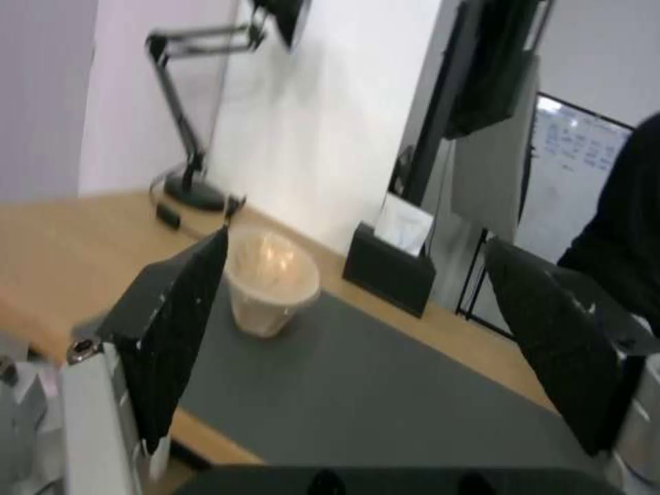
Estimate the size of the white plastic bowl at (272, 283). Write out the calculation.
Physical span: about 16.9 cm
Edge pixels: (272, 232), (272, 335)
Span in the image = 335 - 232 = 103 px
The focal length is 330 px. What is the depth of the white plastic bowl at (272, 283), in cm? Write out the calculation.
Distance = focal length * physical span / span in the image = 330 * 16.9 / 103 = 54.1 cm
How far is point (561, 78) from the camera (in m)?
2.45
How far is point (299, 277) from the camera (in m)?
0.55
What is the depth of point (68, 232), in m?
0.49
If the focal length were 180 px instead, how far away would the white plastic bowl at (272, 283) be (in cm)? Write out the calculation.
Distance = focal length * physical span / span in the image = 180 * 16.9 / 103 = 29.5 cm
